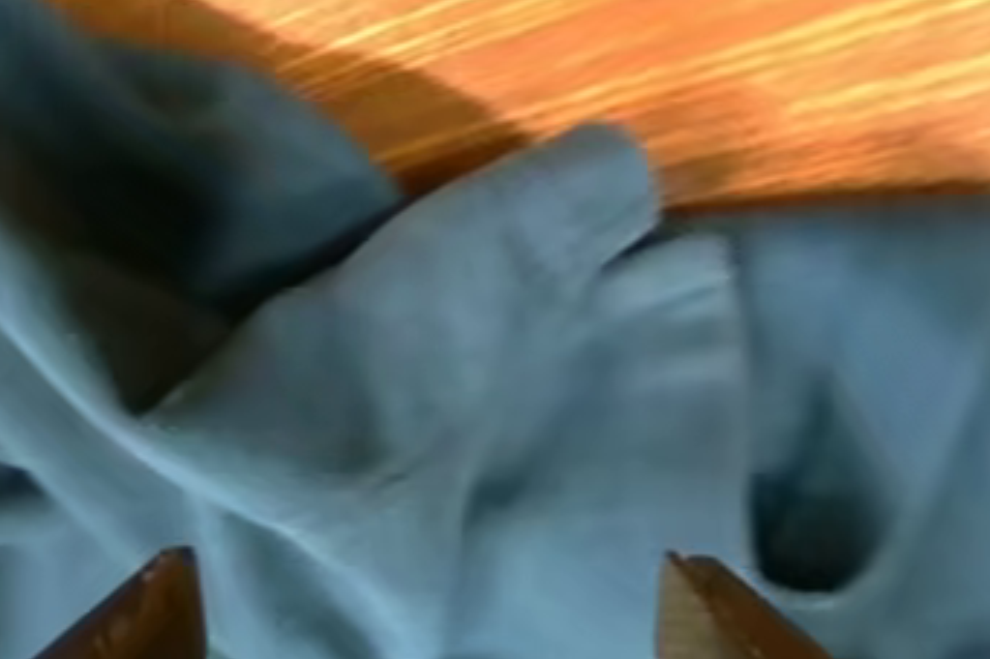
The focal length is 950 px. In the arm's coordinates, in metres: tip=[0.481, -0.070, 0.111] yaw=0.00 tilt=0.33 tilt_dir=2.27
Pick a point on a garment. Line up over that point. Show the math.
Garment: at (7, 320)
Going straight down, the gripper lands at: (565, 335)
Offset right in the picture ≈ -0.123 m
Offset up in the picture ≈ -0.001 m
Picture right, in the arm's axes = (cos(yaw), sin(yaw)) = (cos(0.00), sin(0.00)) = (1.000, 0.000)
Picture up, in the arm's axes = (-sin(yaw), cos(yaw)) = (0.000, 1.000)
Move = offset right × picture right + offset up × picture up = -0.123 × (1.000, 0.000) + (-0.001) × (0.000, 1.000) = (-0.123, -0.001) m
New position = tip + move = (0.481, -0.070) + (-0.123, -0.001) = (0.358, -0.071) m
Length of the move = √((-0.123)² + (-0.001)²) = 0.123 m
Lined up already (within 0.02 m)? 0.123 ≥ 0.02, so no
